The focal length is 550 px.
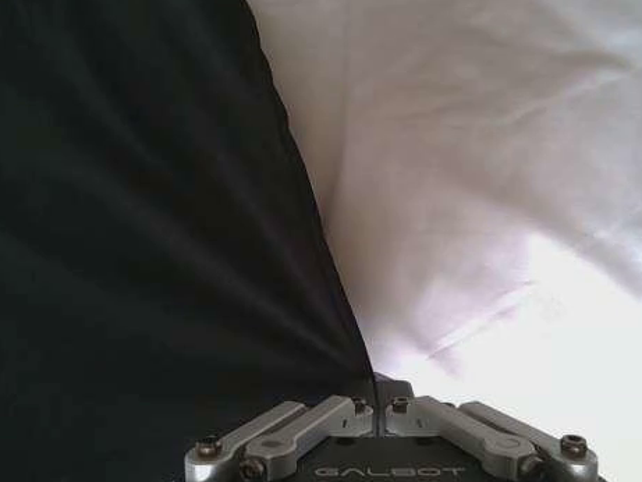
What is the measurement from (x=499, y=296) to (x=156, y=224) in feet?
0.586

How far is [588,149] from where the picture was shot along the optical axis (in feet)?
0.771

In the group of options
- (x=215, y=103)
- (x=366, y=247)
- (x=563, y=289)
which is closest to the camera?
(x=563, y=289)

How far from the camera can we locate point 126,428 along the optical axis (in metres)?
0.284

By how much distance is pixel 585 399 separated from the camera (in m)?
0.235

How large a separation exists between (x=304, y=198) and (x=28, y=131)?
0.171 metres

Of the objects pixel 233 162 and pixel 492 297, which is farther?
pixel 233 162

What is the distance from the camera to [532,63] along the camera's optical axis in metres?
0.261

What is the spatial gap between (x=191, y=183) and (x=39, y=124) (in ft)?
0.338

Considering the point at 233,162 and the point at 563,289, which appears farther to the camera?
the point at 233,162

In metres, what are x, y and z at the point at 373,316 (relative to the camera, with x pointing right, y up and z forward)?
(0.026, -0.037, 0.264)

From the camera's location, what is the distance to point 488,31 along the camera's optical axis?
279 millimetres

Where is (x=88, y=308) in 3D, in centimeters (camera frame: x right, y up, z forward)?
(-12.4, -3.6, 29.5)

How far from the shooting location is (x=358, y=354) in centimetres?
25.1

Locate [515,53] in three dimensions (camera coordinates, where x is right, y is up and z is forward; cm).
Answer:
(9.6, 9.2, 26.7)

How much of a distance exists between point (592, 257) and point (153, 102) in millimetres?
241

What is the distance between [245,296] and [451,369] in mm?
107

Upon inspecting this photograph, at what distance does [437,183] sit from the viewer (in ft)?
0.852

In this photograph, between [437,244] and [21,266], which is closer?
[437,244]

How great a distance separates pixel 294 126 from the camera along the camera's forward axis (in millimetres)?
306

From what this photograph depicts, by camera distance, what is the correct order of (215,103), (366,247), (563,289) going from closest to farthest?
(563,289), (366,247), (215,103)

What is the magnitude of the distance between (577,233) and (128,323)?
0.735 feet

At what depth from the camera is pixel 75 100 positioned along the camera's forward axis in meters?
0.322
